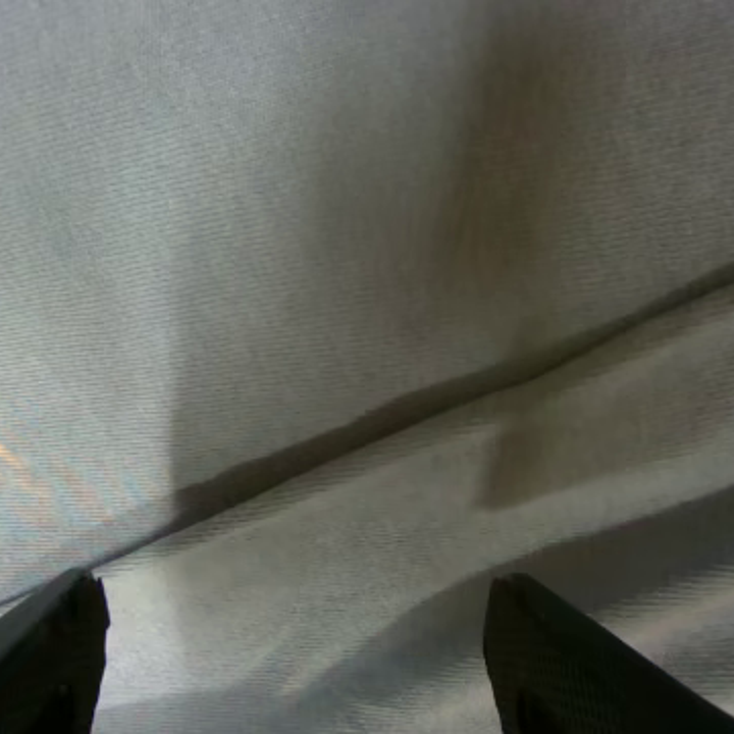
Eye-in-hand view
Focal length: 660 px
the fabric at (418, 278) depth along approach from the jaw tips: 1.0 inches
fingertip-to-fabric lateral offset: right: 0.7 inches
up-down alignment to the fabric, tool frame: up: 1.6 inches
